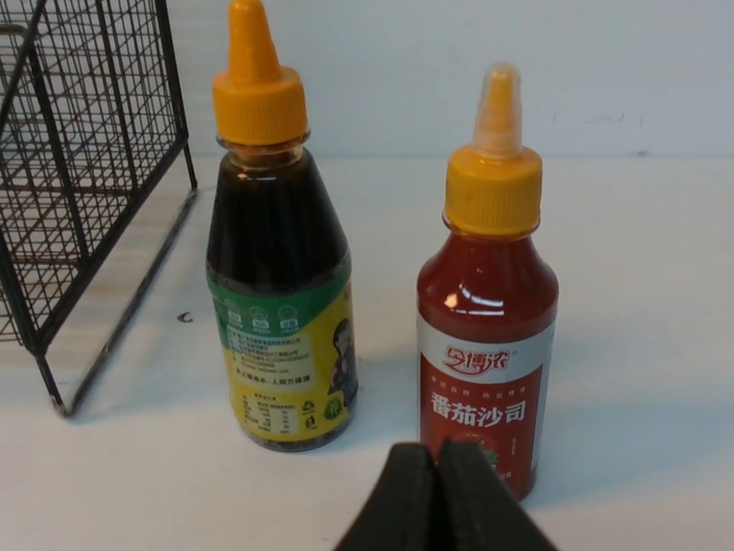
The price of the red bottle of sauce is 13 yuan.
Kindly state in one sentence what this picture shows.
The picture shows a dark sauce bottle and a red sauce bottle standing on a white surface beside a black wire mesh rack, with dark gripper tips in the foreground.
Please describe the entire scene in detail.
Two condiment bottles with orange-yellow nozzle caps stand on a white surface, the left one holding a dark sauce and bearing a green and yellow label, and the right one red with a red and white label. Part of a black wire mesh rack or basket is visible at the left, and a pale wall forms the background. The dark tips of a gripper appear at the bottom edge of the image.
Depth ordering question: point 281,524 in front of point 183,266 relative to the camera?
Yes.
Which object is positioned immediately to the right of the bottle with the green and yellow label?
A red squeeze bottle
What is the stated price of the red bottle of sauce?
13 yuan
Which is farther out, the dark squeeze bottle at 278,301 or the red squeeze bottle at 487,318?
The dark squeeze bottle.
